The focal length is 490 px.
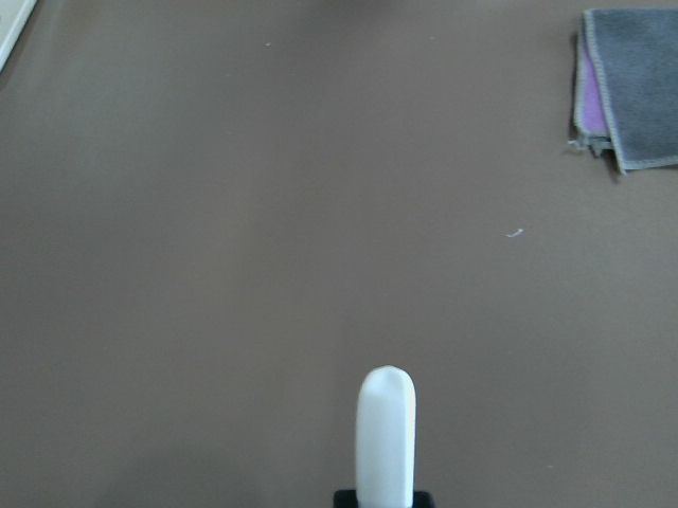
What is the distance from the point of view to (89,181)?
0.415 metres

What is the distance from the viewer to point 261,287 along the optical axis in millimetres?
354

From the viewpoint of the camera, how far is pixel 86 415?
13.59 inches

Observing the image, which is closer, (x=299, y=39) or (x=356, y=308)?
(x=356, y=308)

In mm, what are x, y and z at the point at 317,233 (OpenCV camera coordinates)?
(-17, -14, 360)

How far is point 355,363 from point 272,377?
0.187ft

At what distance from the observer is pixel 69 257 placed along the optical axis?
39.2cm

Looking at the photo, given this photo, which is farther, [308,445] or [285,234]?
[285,234]

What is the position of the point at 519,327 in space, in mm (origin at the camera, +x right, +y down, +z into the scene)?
(115, 48, 313)

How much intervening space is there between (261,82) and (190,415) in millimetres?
272

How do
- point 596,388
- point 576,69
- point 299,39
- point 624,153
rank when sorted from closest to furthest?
point 596,388
point 624,153
point 576,69
point 299,39

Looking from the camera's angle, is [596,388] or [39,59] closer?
[596,388]

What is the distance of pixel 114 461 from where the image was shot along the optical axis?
1.085ft

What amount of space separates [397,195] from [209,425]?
20.7 centimetres

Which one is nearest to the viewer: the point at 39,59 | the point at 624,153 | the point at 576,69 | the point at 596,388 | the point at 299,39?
the point at 596,388

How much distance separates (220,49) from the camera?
1.439 feet

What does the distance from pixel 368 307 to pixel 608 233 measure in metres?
0.166

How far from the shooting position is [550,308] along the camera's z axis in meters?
0.313

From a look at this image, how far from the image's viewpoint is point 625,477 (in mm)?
276

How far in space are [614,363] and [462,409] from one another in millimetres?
96

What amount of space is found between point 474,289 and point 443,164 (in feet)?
0.318

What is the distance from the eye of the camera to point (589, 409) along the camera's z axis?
0.953 feet

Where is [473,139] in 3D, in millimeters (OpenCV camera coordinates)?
(98, -84, 364)
